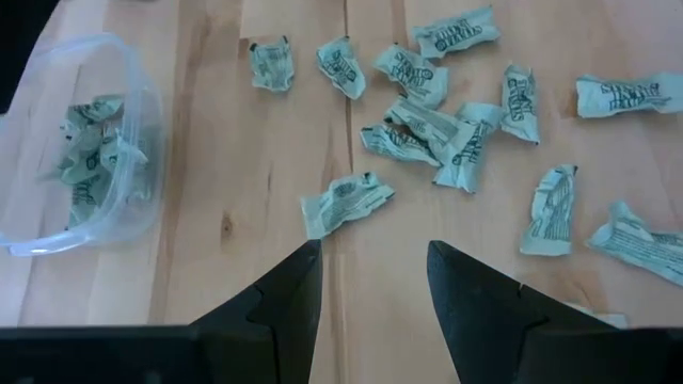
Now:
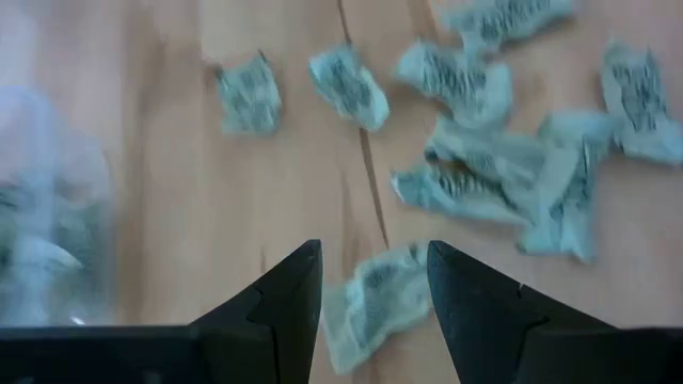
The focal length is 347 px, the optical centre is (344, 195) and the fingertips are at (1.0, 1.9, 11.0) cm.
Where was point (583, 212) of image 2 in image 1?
[472, 163]
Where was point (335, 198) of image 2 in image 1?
[322, 140]
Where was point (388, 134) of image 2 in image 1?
[364, 103]
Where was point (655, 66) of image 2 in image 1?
[534, 81]
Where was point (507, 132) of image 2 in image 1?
[439, 111]
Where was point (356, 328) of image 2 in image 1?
[325, 220]
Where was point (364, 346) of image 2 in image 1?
[328, 229]
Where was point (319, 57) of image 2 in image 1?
[325, 45]
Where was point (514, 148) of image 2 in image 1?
[440, 121]
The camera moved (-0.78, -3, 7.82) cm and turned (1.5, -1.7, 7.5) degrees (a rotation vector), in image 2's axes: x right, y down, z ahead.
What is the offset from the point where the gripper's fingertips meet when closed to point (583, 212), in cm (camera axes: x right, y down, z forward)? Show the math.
Match in image 1: (472, 163)
Lens distortion: small
With the camera's turn undone = (472, 163) rotated by (-1.5, 1.7, -7.5) degrees = (479, 155)
Disparity in x = 479 - 583 = -104 px
Pixels from centre = 479 - 344 = 135 px
Depth = (focal length * move right - pixels from centre * move ahead) / disparity = (347 * (-0.78) - 135 * 7.82) / (-104) = (-270.66 - 1055.7) / (-104) = -1326.36 / (-104) = 12.8 cm
Right of the camera = (x - centre x) * depth / focal length = (583 - 344) * 12.8 / 347 = 8.8 cm
Down from the camera = (y - centre y) * depth / focal length = (212 - 195) * 12.8 / 347 = 0.6 cm
From the fingertips = (right, down, depth) - fingertips = (8.8, 0.6, 12.8) - (1.0, 1.9, 11.0) = (7.8, -1.3, 1.8) cm
Between the fingers? no
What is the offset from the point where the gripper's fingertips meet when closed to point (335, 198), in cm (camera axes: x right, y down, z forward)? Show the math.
Match in image 1: (322, 140)
Lens distortion: small
With the camera's turn undone = (322, 140) rotated by (-1.5, 1.7, -7.5) degrees = (326, 152)
Disparity in y = 152 - 198 = -46 px
Pixels from centre = 152 - 195 = -43 px
Depth = (focal length * move down - pixels from centre * move ahead) / disparity = (347 * (-3) - (-43) * 7.82) / (-46) = (-1041 - (-336.26)) / (-46) = -704.74 / (-46) = 15.3 cm
Right of the camera = (x - centre x) * depth / focal length = (335 - 344) * 15.3 / 347 = -0.4 cm
Down from the camera = (y - centre y) * depth / focal length = (198 - 195) * 15.3 / 347 = 0.1 cm
From the fingertips = (right, down, depth) - fingertips = (-0.4, 0.1, 15.3) - (1.0, 1.9, 11.0) = (-1.4, -1.8, 4.3) cm
Between the fingers? no
